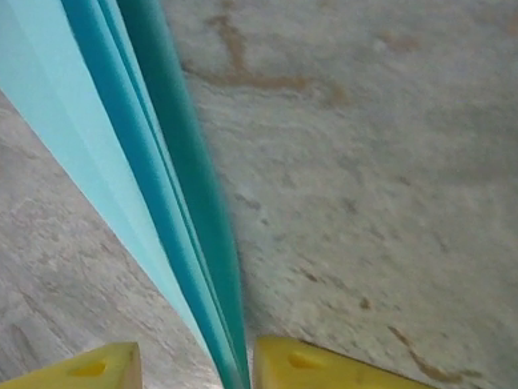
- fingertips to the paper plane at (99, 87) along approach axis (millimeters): 24
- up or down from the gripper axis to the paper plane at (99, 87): up
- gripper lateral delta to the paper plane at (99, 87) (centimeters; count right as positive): -2
